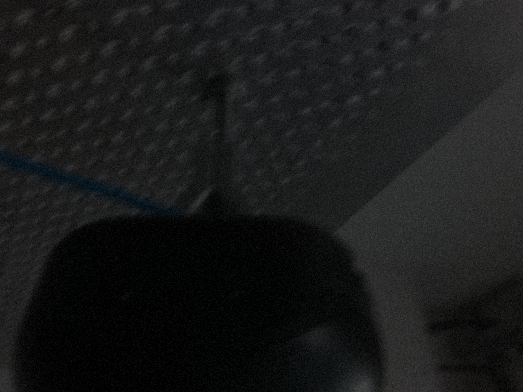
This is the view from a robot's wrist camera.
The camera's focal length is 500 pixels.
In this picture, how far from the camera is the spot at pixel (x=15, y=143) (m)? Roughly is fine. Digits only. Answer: 0.30
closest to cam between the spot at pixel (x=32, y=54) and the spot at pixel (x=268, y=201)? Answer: spot at pixel (x=32, y=54)
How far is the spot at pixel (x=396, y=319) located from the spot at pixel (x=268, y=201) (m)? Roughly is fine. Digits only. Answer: 1.36
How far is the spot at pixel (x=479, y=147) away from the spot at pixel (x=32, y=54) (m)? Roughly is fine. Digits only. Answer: 1.26
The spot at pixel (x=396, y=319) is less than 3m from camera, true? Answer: Yes.
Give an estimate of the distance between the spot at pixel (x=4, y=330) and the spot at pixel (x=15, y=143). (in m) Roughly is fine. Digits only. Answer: 0.30
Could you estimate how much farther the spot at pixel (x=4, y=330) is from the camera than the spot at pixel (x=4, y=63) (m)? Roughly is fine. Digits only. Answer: 0.27
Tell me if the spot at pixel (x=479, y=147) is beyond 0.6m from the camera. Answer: Yes.
